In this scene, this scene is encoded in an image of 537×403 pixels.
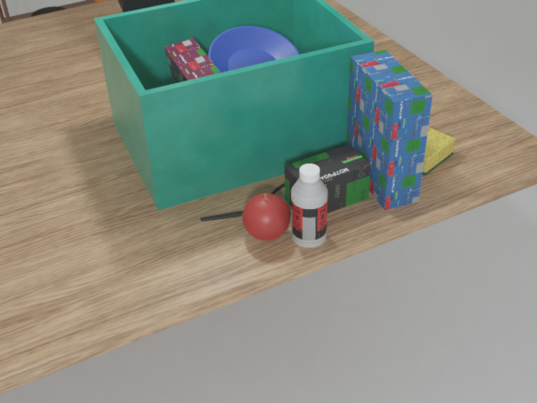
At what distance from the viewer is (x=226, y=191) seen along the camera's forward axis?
4.104 feet

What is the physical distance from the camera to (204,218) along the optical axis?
1.186 m

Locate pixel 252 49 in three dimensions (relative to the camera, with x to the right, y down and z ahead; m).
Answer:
(-0.029, -0.284, 1.351)

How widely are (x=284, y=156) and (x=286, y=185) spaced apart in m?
0.078

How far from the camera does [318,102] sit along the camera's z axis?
1.222 meters

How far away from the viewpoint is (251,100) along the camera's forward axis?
3.815 ft

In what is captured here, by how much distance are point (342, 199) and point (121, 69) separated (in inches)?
16.38

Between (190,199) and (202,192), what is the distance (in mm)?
24

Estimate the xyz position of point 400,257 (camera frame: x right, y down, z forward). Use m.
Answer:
(0.370, 0.156, 2.032)

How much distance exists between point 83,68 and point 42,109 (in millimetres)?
177

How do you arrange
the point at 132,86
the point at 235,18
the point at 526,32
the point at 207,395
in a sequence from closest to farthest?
1. the point at 132,86
2. the point at 235,18
3. the point at 207,395
4. the point at 526,32

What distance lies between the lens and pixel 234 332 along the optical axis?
183.4 cm

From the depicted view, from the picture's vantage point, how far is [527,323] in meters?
1.832

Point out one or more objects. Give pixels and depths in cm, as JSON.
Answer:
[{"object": "bottle", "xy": [309, 208], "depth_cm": 108.3}]

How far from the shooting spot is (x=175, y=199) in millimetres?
1217

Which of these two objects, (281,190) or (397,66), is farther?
(281,190)

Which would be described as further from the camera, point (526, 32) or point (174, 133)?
point (526, 32)

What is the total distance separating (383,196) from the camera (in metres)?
1.190
